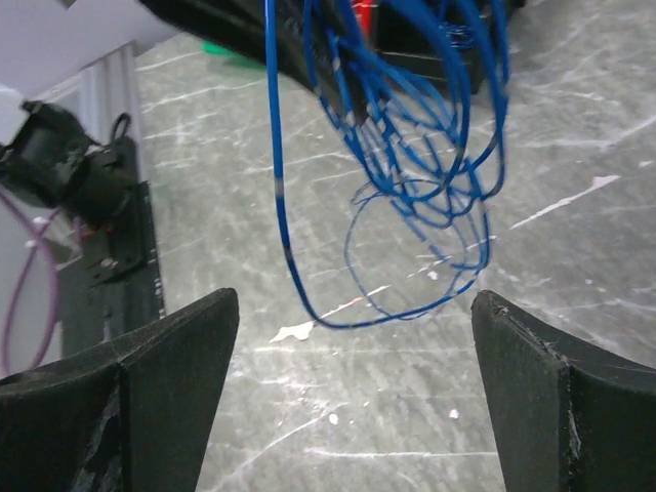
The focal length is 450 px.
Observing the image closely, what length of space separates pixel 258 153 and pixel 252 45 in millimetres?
370

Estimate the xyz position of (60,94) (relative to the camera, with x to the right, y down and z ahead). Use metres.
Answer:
(-0.398, -0.227, 0.702)

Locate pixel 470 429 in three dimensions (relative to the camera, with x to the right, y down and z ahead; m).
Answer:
(0.104, 0.134, 0.315)

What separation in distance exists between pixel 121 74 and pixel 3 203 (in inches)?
9.31

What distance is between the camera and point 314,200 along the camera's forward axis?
45.4cm

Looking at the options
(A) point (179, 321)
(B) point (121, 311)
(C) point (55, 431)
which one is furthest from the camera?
(B) point (121, 311)

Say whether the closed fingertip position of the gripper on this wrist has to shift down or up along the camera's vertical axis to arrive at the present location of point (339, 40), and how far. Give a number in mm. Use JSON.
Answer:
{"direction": "up", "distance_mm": 75}

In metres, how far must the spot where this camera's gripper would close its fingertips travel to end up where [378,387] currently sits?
0.227

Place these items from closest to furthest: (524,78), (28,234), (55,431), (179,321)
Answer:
1. (55,431)
2. (179,321)
3. (524,78)
4. (28,234)

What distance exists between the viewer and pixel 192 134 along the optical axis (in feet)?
1.849

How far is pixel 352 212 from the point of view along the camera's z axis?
16.97 inches

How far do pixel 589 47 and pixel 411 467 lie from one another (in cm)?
41.9

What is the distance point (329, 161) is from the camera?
0.468 metres

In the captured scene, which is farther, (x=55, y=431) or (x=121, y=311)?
(x=121, y=311)

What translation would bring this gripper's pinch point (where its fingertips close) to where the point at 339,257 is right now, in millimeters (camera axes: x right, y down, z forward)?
(3, -7, 266)

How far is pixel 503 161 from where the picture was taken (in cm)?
39.4

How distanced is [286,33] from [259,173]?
0.381 metres

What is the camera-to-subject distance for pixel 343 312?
391 mm

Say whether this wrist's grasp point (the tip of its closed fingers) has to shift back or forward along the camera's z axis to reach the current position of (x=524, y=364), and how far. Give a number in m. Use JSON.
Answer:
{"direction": "back", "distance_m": 0.053}

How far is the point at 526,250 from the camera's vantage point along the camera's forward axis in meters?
0.354

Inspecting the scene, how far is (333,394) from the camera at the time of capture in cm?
36.4

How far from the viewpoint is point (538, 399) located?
0.288 feet

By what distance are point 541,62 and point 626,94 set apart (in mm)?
88

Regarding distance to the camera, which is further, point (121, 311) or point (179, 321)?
point (121, 311)

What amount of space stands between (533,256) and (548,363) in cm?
29.6

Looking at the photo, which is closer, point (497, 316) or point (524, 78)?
point (497, 316)

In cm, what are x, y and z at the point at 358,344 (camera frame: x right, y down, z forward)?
(2.6, 8.3, 37.4)
